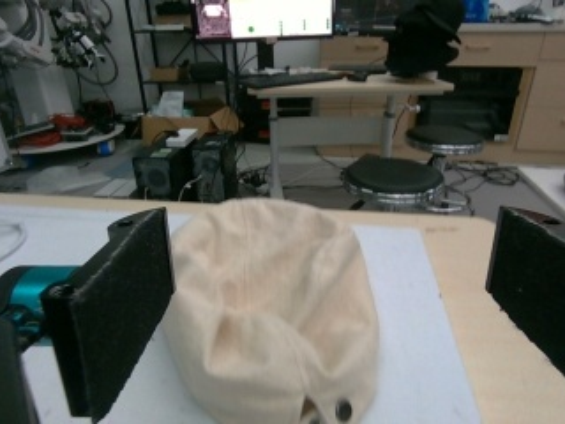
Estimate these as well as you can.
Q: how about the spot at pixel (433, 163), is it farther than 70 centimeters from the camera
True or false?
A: true
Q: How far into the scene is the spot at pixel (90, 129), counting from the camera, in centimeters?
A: about 286.3 centimeters
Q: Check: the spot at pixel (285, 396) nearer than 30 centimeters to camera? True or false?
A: true
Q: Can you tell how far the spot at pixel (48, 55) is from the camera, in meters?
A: about 2.615 meters
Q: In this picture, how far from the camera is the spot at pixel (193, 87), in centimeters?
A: about 322.9 centimeters
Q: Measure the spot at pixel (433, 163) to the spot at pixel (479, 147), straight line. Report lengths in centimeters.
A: about 18.5 centimeters
